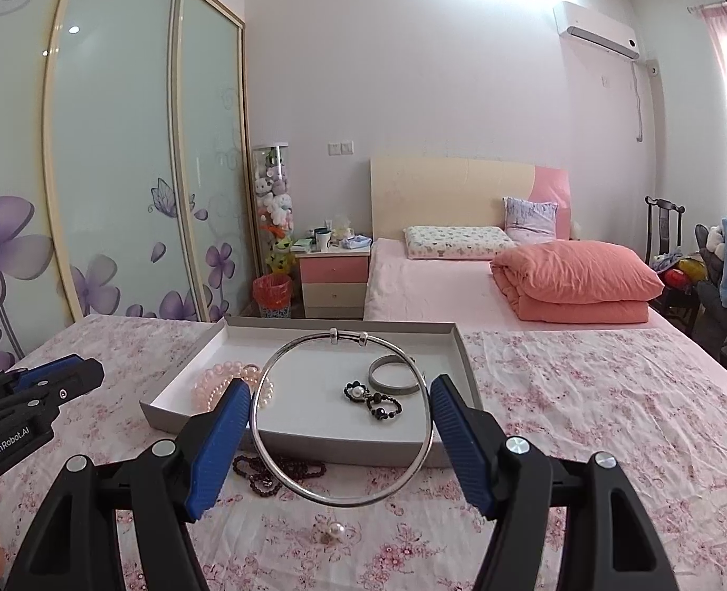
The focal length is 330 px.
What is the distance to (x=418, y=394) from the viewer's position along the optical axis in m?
0.335

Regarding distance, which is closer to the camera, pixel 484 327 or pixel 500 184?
pixel 484 327

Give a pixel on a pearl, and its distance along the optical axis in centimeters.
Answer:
[359, 392], 32.7 centimeters

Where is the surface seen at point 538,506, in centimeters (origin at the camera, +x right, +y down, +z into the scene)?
(4.0, 4.6, 5.3)

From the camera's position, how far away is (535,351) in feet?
1.309

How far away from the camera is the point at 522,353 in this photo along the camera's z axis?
0.397 meters

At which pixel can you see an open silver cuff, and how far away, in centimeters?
[393,379], 35.9 centimeters

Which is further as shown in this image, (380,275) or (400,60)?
(400,60)

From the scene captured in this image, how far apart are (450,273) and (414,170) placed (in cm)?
87.5

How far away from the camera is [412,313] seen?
1.213 metres

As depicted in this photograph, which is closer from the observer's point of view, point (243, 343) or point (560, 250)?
point (243, 343)

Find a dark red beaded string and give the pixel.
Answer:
[262,474]

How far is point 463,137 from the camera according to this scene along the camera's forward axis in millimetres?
2015

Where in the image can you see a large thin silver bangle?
(342,502)

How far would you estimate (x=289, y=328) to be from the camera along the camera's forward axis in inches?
17.33

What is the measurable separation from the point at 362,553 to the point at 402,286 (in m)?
1.327

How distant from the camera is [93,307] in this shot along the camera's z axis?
2.902 feet

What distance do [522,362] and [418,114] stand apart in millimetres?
2099

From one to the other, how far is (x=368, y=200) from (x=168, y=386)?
2086 millimetres

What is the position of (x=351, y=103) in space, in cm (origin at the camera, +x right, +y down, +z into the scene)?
(-6.7, -133.4, 198.6)

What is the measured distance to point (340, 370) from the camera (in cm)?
37.9
